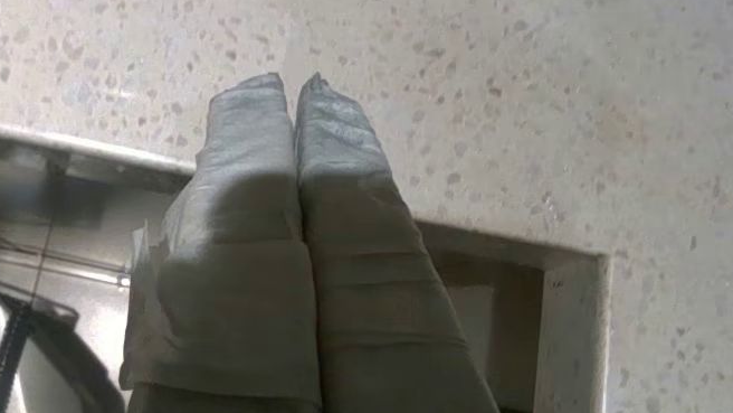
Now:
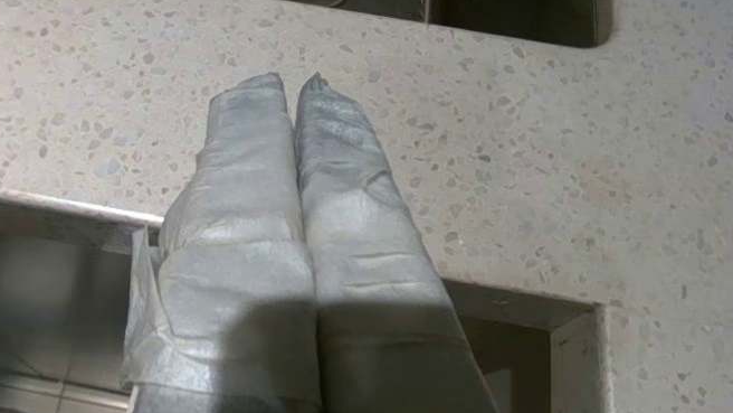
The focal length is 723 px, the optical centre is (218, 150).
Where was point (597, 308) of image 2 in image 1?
[600, 258]
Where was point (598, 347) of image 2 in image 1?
[597, 299]
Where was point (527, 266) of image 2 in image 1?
[532, 213]
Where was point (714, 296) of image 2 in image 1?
[723, 247]
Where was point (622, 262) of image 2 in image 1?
[632, 210]
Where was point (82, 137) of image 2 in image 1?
[48, 57]
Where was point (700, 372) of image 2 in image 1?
[699, 327]
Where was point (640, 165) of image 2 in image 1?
[662, 102]
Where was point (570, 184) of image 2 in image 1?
[585, 122]
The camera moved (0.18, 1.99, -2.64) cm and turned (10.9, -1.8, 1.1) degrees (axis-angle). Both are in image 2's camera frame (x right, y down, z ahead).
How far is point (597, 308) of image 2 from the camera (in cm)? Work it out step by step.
In image 1: (600, 258)
Lens distortion: small
With the camera's turn undone = (600, 258) rotated by (-10.9, 1.8, -1.1) degrees = (652, 400)
Parallax in y = 400 - 308 = 92 px
Pixels from centre = 400 - 150 = 250 px
Depth = (focal length * move down - pixels from centre * move ahead) / parallax = (723 * 1.99 - 250 * (-2.64)) / 92 = (1438.77 - (-660)) / 92 = 2098.77 / 92 = 22.8 cm
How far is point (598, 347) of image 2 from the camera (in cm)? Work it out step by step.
In image 1: (597, 299)
Lens distortion: small
With the camera's turn undone = (597, 299) rotated by (-10.9, 1.8, -1.1) degrees = (655, 446)
Parallax in y = 446 - 347 = 99 px
Pixels from centre = 446 - 150 = 296 px
Depth = (focal length * move down - pixels from centre * move ahead) / parallax = (723 * 1.99 - 296 * (-2.64)) / 99 = (1438.77 - (-781.44)) / 99 = 2220.21 / 99 = 22.4 cm
